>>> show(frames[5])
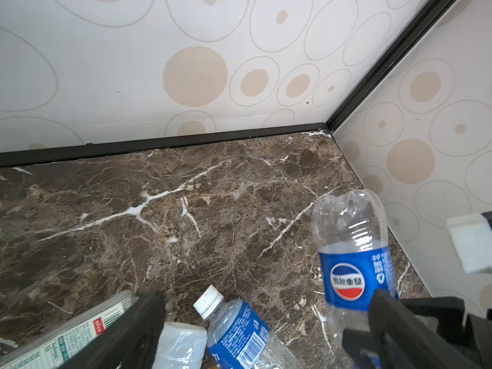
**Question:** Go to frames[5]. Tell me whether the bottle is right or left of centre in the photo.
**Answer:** Right.

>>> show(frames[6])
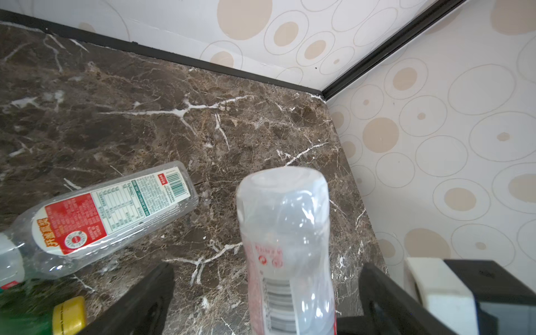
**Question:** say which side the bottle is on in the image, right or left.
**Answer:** Left.

